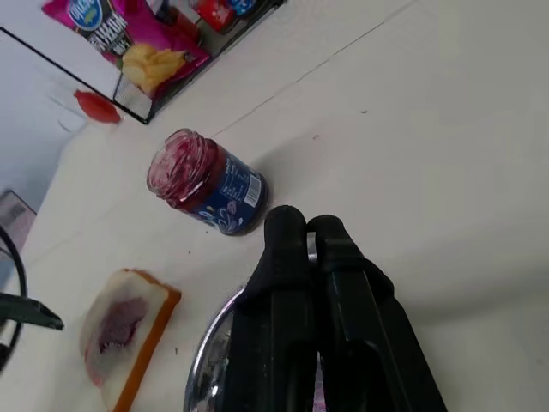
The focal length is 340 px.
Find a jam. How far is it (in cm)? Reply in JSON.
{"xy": [195, 175], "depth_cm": 22.9}
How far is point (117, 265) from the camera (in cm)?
40.4
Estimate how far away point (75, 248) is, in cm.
52.5
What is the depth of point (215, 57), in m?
0.483
